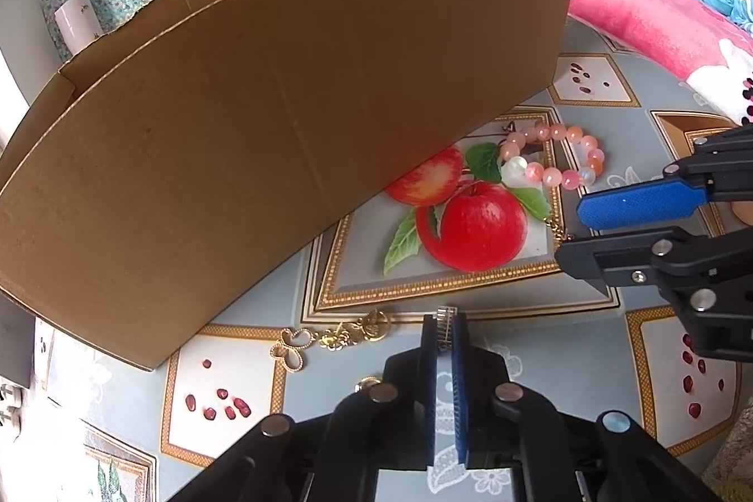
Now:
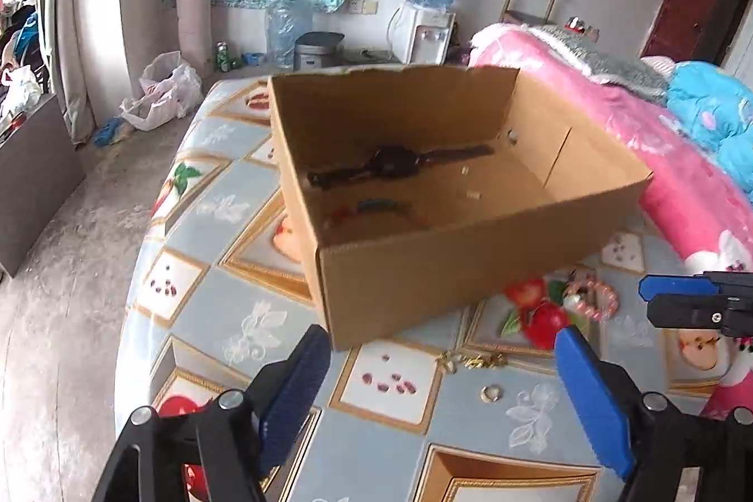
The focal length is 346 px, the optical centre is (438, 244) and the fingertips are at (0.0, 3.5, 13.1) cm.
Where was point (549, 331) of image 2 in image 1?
[479, 235]
